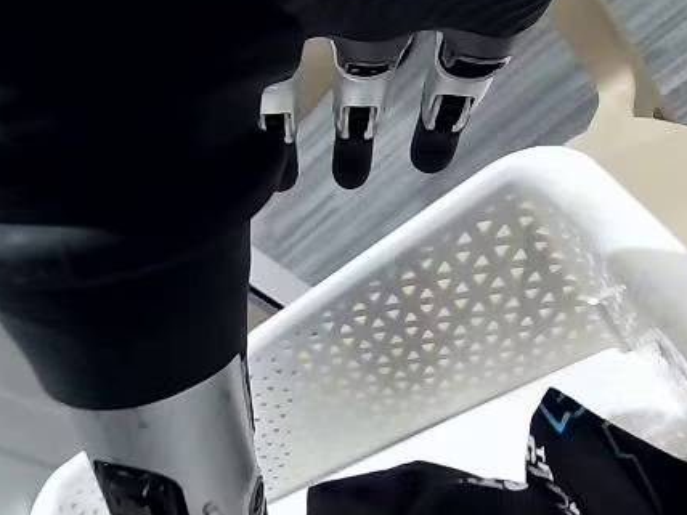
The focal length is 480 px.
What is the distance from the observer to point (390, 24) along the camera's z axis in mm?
81

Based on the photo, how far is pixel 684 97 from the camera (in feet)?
2.58

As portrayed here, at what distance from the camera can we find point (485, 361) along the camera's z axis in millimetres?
257

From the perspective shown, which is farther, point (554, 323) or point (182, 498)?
point (554, 323)

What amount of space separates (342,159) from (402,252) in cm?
5.0

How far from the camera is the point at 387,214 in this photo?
3.609 ft

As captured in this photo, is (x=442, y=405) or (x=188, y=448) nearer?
(x=188, y=448)

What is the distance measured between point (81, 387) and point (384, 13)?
71 millimetres

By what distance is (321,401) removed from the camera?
27.5cm

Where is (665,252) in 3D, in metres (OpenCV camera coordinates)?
(0.086, -0.001, 0.143)

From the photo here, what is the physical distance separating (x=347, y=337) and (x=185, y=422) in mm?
181

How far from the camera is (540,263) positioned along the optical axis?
0.717ft

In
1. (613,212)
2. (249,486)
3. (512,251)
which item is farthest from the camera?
(512,251)

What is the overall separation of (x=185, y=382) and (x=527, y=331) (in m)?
0.21

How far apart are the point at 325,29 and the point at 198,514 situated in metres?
0.08

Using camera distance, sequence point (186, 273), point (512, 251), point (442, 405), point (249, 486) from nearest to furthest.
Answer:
point (186, 273)
point (249, 486)
point (512, 251)
point (442, 405)

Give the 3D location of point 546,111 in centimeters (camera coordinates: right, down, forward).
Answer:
(36.7, -26.5, 95.2)

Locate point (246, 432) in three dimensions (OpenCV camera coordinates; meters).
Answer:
(-0.016, 0.029, 0.076)

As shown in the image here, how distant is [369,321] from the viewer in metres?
0.24

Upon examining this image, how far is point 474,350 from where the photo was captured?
25.2 centimetres

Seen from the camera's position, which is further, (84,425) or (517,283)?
(517,283)

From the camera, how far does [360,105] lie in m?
0.17

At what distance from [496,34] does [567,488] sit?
0.554ft
